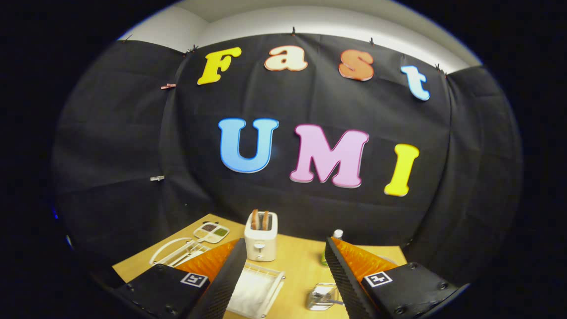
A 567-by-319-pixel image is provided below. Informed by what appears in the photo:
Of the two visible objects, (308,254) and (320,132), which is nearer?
(308,254)

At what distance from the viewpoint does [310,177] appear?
77.0cm

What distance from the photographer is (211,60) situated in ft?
2.78

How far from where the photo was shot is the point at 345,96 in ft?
2.32

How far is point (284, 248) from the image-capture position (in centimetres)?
63.3

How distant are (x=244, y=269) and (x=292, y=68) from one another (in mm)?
1078

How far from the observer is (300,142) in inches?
30.25

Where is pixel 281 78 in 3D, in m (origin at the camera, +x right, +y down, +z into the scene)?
(-0.016, -0.492, 0.763)

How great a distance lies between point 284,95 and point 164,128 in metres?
0.87

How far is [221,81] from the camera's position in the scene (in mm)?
837

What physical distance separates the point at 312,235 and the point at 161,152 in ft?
3.76

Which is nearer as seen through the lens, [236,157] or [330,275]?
[330,275]

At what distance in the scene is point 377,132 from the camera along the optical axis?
691 millimetres

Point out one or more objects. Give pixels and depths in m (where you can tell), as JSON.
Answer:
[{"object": "white toaster", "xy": [260, 237], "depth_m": 0.501}, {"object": "white wire dish rack", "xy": [186, 251]}, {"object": "small clear container", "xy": [321, 296]}, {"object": "white cap", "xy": [337, 234], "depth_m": 0.489}, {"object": "white plate", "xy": [212, 233], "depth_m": 0.643}, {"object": "wooden table", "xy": [300, 271], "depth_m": 0.473}]

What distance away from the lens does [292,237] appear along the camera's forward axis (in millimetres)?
724

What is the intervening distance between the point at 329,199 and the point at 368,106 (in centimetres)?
57.0

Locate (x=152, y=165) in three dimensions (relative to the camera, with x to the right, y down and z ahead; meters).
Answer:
(-0.839, 0.021, 0.799)

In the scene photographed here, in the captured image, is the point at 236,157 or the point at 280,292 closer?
the point at 280,292
